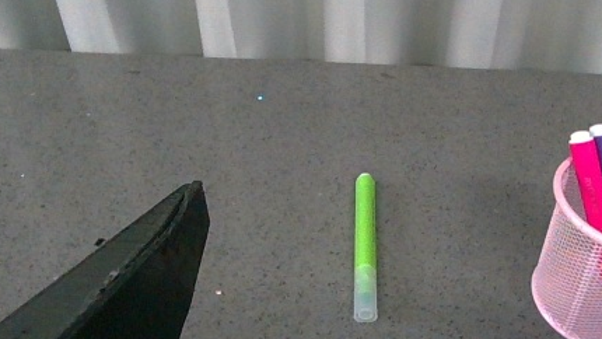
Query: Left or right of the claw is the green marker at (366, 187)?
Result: left
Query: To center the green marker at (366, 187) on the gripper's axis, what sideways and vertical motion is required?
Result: left: 1.7 centimetres / down: 23.3 centimetres
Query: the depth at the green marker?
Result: approximately 46.5 centimetres
